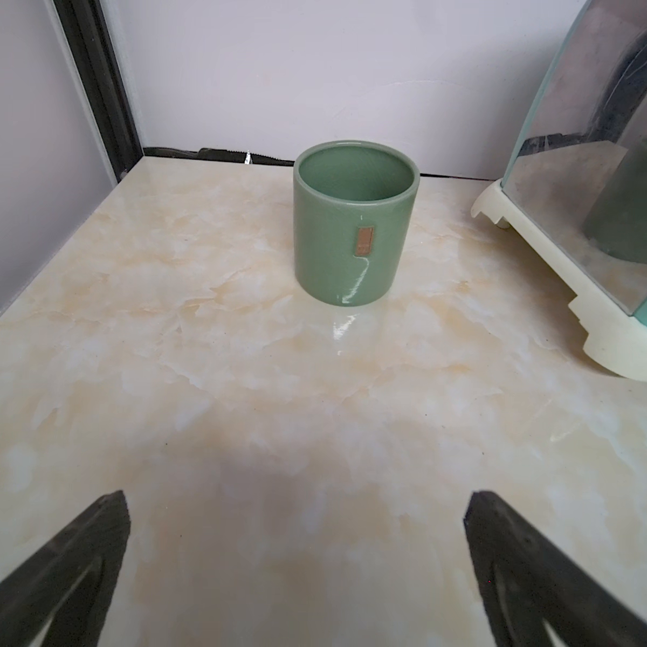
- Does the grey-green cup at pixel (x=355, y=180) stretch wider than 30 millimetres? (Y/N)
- Y
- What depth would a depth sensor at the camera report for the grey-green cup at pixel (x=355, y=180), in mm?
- 263 millimetres
